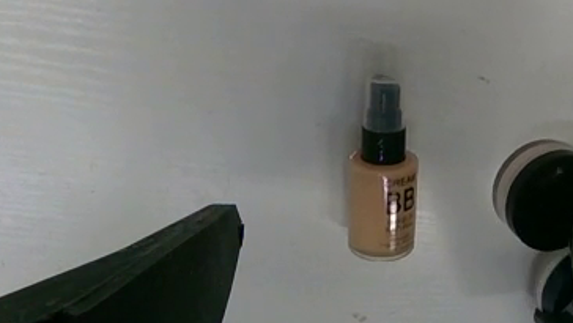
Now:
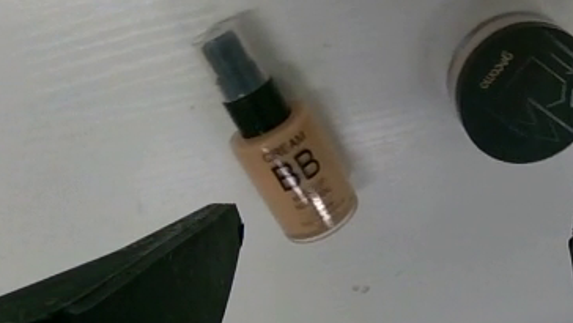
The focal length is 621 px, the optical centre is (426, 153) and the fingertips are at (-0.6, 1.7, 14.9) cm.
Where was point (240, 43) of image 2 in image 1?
[399, 95]
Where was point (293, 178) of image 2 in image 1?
[395, 206]
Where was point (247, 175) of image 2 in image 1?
[344, 191]
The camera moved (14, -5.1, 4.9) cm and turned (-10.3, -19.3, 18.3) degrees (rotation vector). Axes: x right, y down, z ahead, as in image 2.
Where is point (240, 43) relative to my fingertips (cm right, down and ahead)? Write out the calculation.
In image 1: (399, 95)
Lens distortion: small
With the camera's turn undone = (399, 95) rotated by (10.3, 19.3, -18.3) degrees = (576, -47)
Parallax in x = 576 - 240 = 336 px
Pixels from centre = 576 - 426 = 150 px
Depth = (focal length * move right - pixels from centre * move ahead) / parallax = (621 * 14 - 150 * 4.9) / 336 = (8694 - 735) / 336 = 7959 / 336 = 23.7 cm
Right of the camera = (x - centre x) * depth / focal length = (240 - 426) * 23.7 / 621 = -7.1 cm
Down from the camera = (y - centre y) * depth / focal length = (43 - 153) * 23.7 / 621 = -4.2 cm
From the fingertips = (right, down, depth) - fingertips = (-7.1, -4.2, 23.7) - (-0.6, 1.7, 14.9) = (-6.5, -5.9, 8.8) cm
Between the fingers? no
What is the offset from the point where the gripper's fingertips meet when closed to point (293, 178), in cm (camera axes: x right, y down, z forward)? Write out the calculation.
In image 1: (395, 206)
Lens distortion: small
With the camera's turn undone = (395, 206) rotated by (10.3, 19.3, -18.3) degrees = (607, 68)
Parallax in x = 607 - 293 = 314 px
Pixels from centre = 607 - 426 = 181 px
Depth = (focal length * move right - pixels from centre * move ahead) / parallax = (621 * 14 - 181 * 4.9) / 314 = (8694 - 886.9) / 314 = 7807.1 / 314 = 24.9 cm
Right of the camera = (x - centre x) * depth / focal length = (293 - 426) * 24.9 / 621 = -5.3 cm
Down from the camera = (y - centre y) * depth / focal length = (178 - 153) * 24.9 / 621 = 1.0 cm
From the fingertips = (right, down, depth) - fingertips = (-5.3, 1.0, 24.9) - (-0.6, 1.7, 14.9) = (-4.7, -0.7, 10.0) cm
Between the fingers? no
